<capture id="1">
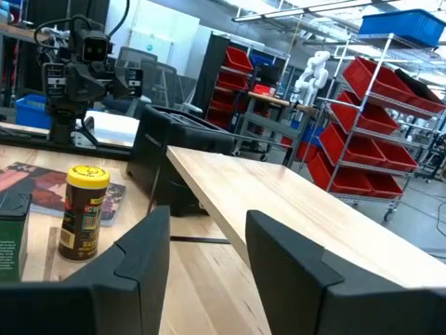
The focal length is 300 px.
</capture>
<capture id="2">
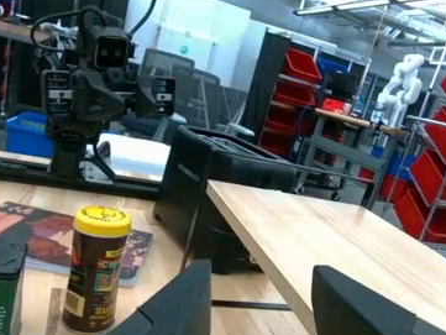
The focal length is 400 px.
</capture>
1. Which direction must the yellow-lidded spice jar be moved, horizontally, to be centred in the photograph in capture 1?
right
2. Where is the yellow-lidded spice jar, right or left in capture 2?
left
